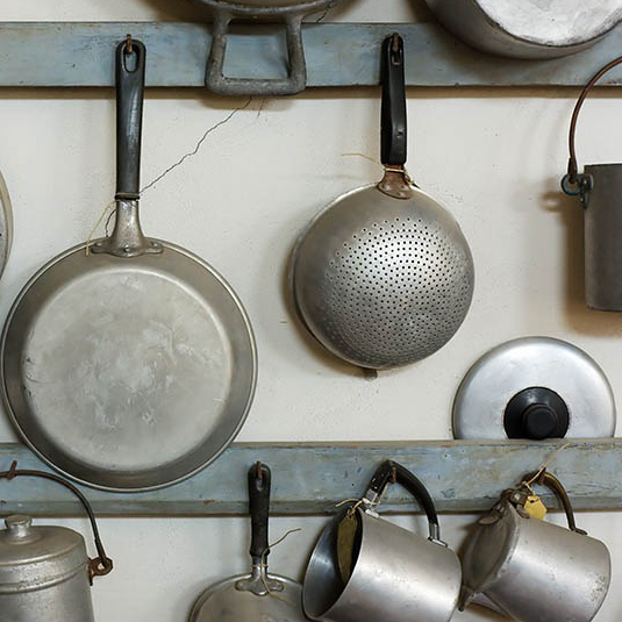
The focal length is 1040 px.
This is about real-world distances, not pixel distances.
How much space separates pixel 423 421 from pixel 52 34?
62 centimetres

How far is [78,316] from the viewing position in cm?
117

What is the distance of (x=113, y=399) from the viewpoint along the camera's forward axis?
116 cm

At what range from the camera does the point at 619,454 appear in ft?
3.98

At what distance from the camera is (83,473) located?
1.19m

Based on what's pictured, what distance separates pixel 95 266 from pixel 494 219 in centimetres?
47

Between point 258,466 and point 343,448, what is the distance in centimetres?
10

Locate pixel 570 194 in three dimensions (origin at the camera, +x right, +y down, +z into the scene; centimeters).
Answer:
(30, -14, 121)

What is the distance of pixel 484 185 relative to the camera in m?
1.25

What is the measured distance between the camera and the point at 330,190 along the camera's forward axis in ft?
4.06

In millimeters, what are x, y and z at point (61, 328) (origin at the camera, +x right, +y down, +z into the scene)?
(-278, 19, 1166)

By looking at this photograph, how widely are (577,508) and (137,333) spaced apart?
1.82 feet

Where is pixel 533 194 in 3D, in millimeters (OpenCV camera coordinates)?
(268, -140, 1252)

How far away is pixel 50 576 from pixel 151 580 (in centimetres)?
18

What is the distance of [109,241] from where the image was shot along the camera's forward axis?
3.89 ft

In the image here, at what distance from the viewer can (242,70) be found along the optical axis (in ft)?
3.85

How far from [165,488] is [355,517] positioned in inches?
8.7

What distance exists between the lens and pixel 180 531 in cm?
126
